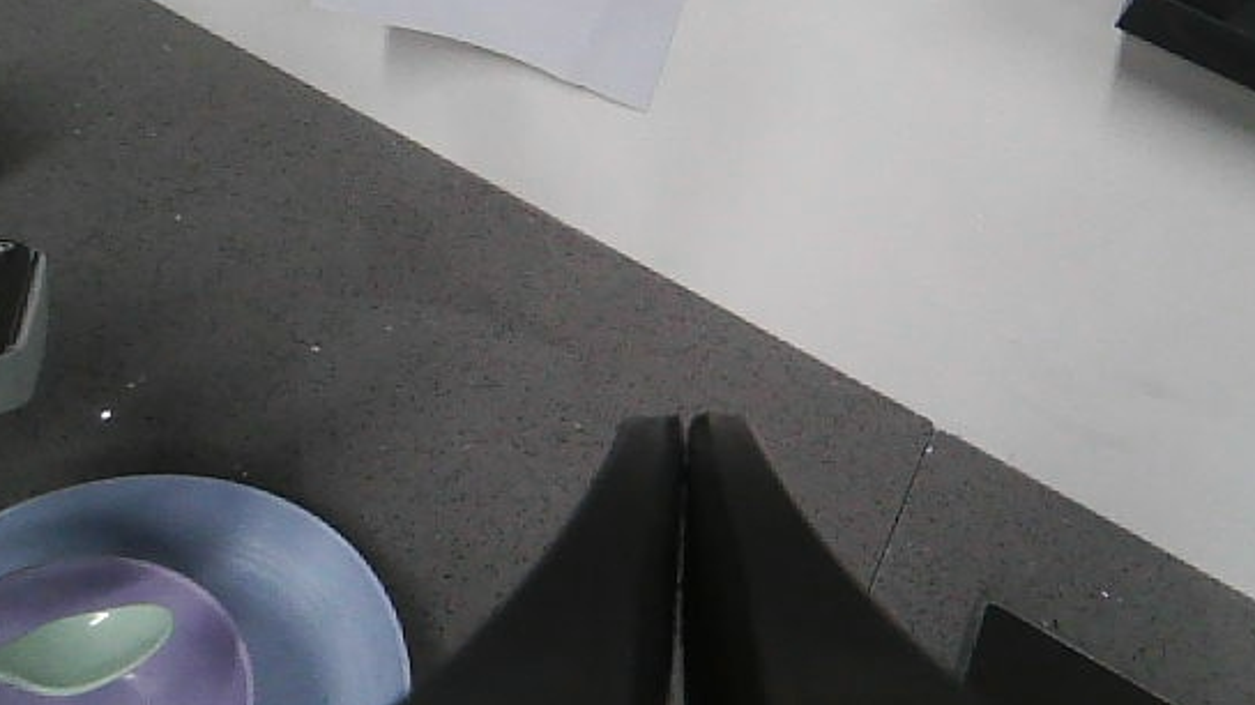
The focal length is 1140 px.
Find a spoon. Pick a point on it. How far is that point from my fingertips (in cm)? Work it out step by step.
Where the fingertips would meet: pixel (693, 488), depth ≈ 12.0 cm
Spoon: pixel (70, 655), depth ≈ 42.8 cm
Ahead = object depth − fingertip depth = 42.8 − 12.0 = 30.8 cm
Right of the fingertips ≈ -23.2 cm
Down from the fingertips ≈ 13.9 cm
Total distance = √(ahead² + right² + down²) = √(30.8² + (-23.2)² + 13.9²) = 41.0 cm
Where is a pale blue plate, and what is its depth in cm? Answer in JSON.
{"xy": [309, 607], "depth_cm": 51.5}
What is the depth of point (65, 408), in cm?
58.1
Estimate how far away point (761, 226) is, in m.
0.691
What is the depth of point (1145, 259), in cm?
59.7
